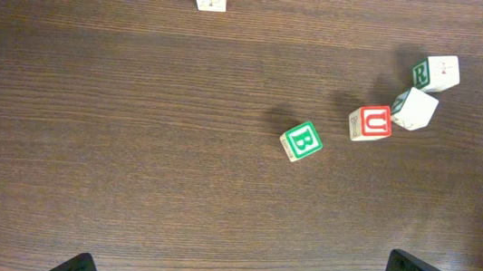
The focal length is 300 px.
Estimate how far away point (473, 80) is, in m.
0.33
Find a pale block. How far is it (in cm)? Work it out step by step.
Pixel: (415, 105)
Endpoints: (395, 100), (430, 118)
Span in the image = sqrt((430 - 395)**2 + (118 - 100)**2) = 39 px
Real span ~ 3.9 cm
Depth = focal length * real span / span in the image = 300 * 3.9 / 39 = 30.0 cm
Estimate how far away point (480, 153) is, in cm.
32.6
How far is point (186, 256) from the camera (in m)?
0.31
